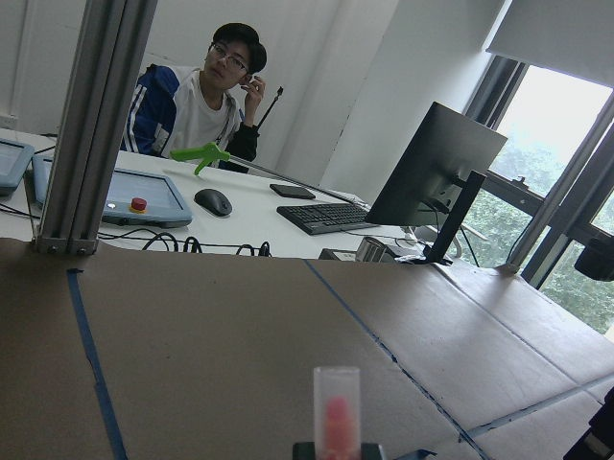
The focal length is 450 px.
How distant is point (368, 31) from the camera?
223.6 centimetres

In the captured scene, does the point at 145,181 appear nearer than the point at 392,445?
No

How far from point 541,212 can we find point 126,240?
1.072 meters

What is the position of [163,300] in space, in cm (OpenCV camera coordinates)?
(-18.1, 8.5, 56.1)

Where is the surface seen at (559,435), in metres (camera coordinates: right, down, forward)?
(0.367, 0.295, 0.645)

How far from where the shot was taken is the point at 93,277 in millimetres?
545

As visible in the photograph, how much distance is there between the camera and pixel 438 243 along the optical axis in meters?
1.232

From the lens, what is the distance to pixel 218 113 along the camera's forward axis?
169.2 centimetres

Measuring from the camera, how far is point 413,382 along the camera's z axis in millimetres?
618

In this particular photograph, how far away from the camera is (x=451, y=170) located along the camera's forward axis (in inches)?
47.31

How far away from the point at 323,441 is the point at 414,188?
1027 mm

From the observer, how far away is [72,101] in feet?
1.543

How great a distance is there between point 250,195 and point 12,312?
36.71 inches

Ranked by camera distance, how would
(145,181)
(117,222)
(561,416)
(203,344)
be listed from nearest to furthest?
(203,344) → (561,416) → (117,222) → (145,181)

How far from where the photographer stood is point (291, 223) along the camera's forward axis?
126.6 centimetres

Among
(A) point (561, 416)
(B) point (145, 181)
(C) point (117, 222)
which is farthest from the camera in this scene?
(B) point (145, 181)

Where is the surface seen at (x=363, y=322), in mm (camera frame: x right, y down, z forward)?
(89, 144, 714)

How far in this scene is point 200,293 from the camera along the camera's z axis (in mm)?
606

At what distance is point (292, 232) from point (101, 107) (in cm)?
76.2

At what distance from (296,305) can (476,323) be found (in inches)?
16.54

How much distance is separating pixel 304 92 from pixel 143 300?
7.305ft

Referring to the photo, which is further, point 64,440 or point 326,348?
point 326,348

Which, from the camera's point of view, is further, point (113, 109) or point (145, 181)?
point (145, 181)
